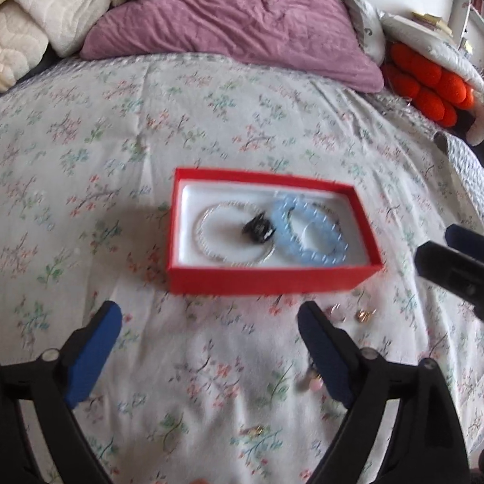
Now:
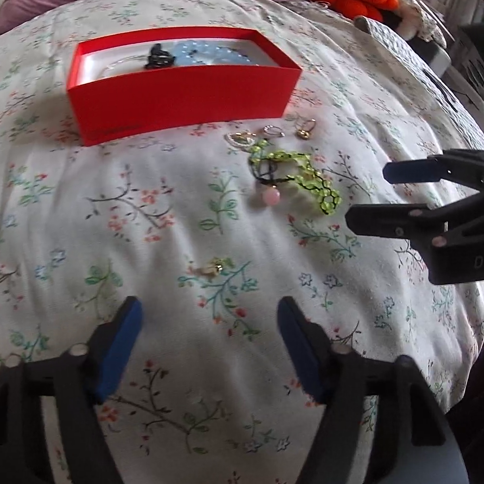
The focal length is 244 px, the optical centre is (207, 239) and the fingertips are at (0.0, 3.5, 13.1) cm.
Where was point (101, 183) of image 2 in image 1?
[186, 352]
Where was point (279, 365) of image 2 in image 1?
out of view
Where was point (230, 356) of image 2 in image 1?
out of view
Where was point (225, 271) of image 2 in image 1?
[263, 433]
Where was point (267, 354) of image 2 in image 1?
out of view
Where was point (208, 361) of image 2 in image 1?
out of view
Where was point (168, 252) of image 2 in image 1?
[228, 417]
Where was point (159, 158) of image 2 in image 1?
[238, 339]
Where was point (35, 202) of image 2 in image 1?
[121, 348]
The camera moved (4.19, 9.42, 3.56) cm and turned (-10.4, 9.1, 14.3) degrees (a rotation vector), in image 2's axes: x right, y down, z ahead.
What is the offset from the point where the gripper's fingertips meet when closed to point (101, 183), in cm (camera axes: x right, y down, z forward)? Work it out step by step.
Match in image 1: (186, 352)
Lens distortion: too large to triangulate
Estimated depth ≈ 14.7 cm
Right of the camera ≈ -7.0 cm
Down from the camera ≈ -3.7 cm
Offset = (right, down, depth) - fingertips = (-7.0, -3.7, 14.7) - (0.0, 3.5, 13.1) = (-7.0, -7.2, 1.6) cm
Between the fingers? no
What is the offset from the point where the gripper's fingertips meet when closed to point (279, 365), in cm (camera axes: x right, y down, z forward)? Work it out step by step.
Match in image 1: out of view, so can't triangulate
Estimated depth ≈ 11.4 cm
Right of the camera ≈ 3.9 cm
Down from the camera ≈ 6.7 cm
Offset = (right, down, depth) - fingertips = (3.9, 6.7, 11.4) - (0.0, 3.5, 13.1) = (3.9, 3.2, -1.7) cm
Between the fingers? no
